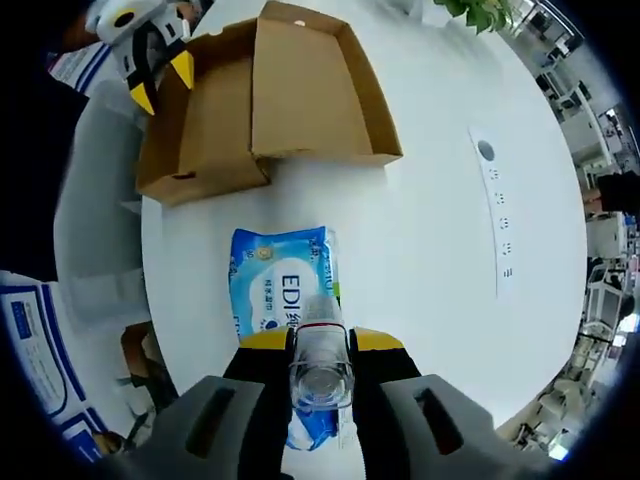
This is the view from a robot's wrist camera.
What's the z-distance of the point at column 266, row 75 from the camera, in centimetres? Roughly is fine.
18 cm
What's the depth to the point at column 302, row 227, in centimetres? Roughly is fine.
25 cm
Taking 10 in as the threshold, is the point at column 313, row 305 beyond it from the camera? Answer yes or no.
No
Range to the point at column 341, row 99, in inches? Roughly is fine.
9 in
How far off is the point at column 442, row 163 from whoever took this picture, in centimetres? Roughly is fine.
26 cm
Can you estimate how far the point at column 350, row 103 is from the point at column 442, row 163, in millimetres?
157 mm
